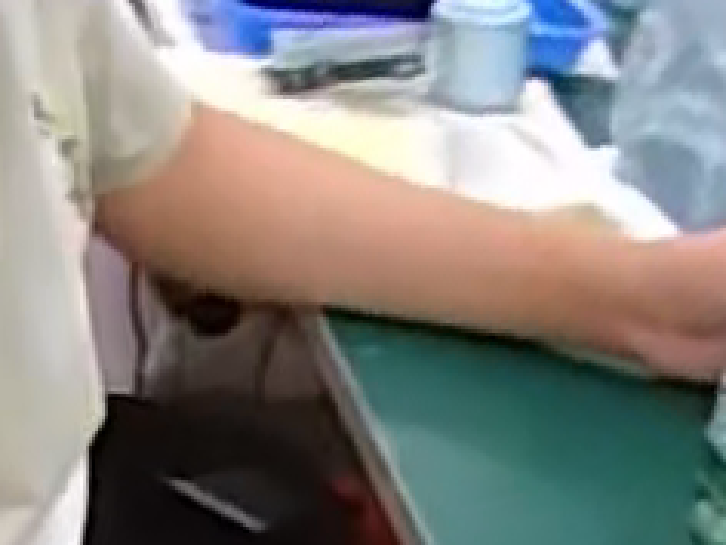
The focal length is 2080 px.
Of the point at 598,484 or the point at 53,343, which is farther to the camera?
the point at 598,484

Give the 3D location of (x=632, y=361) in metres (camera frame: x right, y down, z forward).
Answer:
(0.127, 0.042, 0.988)

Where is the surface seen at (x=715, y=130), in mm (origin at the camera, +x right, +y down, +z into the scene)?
(191, -77, 1135)

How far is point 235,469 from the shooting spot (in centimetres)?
129.4

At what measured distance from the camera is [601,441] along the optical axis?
3.272ft

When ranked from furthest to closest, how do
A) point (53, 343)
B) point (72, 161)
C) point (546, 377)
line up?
point (546, 377) → point (72, 161) → point (53, 343)

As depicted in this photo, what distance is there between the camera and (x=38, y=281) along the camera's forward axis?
54.7 centimetres

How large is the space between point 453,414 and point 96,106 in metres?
0.233

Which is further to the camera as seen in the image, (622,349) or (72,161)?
(622,349)

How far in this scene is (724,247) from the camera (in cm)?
98.5

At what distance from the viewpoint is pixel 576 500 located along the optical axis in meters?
1.004

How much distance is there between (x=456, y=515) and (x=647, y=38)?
283mm

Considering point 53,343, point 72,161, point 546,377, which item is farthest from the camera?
point 546,377

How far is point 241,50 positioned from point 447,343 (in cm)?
45.8

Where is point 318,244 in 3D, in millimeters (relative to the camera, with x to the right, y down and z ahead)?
(-23, -14, 1047)

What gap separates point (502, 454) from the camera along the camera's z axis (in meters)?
0.995

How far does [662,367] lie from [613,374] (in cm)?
2.3

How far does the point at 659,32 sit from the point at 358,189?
0.194 m

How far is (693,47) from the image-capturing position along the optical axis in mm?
1126

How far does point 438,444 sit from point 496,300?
0.401 ft

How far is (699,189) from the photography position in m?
1.108

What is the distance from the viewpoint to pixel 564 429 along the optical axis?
0.993 metres
